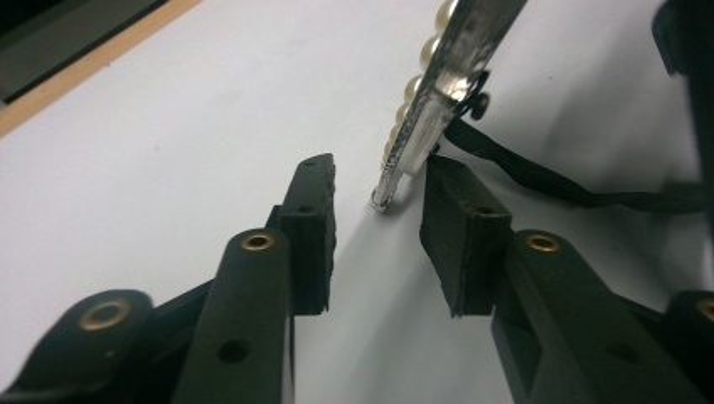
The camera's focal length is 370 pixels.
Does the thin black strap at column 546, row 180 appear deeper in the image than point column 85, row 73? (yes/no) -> No
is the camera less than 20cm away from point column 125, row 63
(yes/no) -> No
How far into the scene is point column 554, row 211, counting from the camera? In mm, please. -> Roughly 144mm.
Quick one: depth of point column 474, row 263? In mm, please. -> Estimated at 82mm.
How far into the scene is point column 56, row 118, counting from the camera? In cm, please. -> Approximately 25.4cm.
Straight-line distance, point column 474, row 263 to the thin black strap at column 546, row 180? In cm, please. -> 9.1cm
